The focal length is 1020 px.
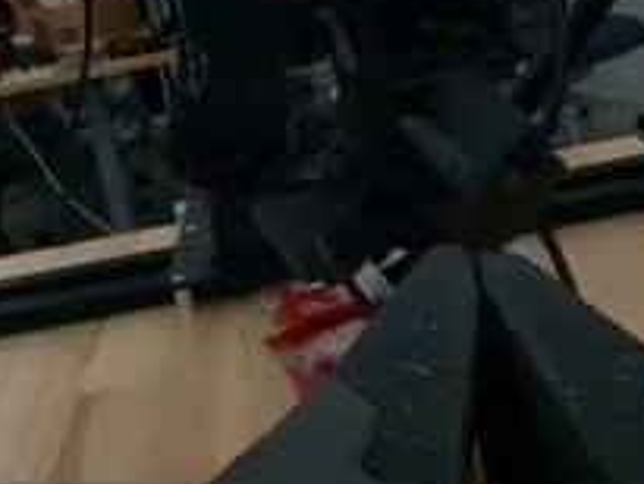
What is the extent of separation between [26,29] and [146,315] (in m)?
2.711

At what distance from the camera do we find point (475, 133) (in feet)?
1.538

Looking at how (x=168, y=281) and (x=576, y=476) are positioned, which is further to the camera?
(x=168, y=281)

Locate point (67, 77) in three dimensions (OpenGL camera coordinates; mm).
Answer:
(-715, 471, -2901)

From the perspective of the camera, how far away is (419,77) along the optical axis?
1.585 feet

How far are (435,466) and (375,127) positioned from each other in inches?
17.33

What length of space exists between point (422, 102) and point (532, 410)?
414 millimetres

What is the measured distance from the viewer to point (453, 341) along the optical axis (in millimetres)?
82

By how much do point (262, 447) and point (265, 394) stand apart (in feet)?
1.892

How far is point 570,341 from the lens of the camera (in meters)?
0.081

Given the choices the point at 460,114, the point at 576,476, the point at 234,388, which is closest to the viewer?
the point at 576,476

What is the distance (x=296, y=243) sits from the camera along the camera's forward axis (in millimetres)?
576

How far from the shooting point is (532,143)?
465 mm

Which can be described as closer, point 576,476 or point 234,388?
point 576,476

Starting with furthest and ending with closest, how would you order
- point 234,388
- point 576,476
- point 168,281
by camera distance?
point 168,281, point 234,388, point 576,476

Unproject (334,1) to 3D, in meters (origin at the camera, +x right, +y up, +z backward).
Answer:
(0.007, 0.117, -0.488)

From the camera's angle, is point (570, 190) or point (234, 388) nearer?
point (234, 388)

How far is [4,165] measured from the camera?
10.980ft

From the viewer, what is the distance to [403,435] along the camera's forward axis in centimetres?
6.7

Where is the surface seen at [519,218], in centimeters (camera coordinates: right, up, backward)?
(9.6, 1.2, -48.9)

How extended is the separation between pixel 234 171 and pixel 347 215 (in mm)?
212

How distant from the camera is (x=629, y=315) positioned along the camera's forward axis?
0.640 meters

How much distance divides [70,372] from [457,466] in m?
0.684
